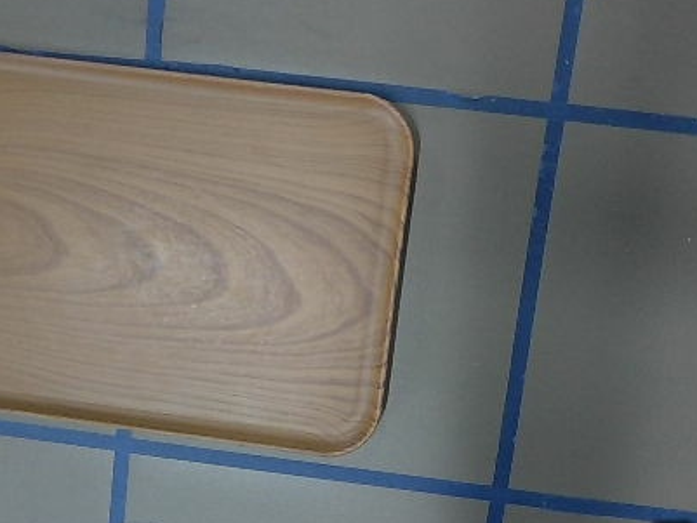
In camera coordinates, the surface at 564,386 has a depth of 50cm.
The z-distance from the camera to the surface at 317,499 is 52cm.
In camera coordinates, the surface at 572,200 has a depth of 49cm.
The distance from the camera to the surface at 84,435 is 52cm.
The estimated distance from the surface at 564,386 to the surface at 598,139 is 15cm.
